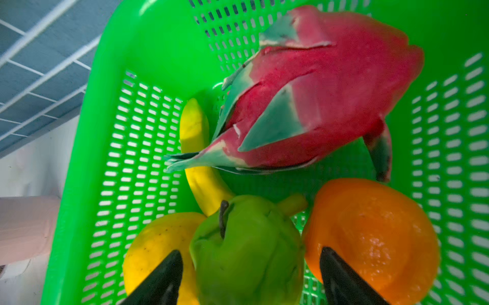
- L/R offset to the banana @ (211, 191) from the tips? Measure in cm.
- 3.1cm to the left
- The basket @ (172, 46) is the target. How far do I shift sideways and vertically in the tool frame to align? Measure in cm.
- 6.3cm to the left; 10.3cm up
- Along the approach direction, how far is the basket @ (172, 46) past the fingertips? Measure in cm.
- Around 11.1cm
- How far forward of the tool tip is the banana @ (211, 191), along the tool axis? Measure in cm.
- Around 6.2cm
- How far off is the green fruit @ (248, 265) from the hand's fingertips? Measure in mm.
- Around 14mm
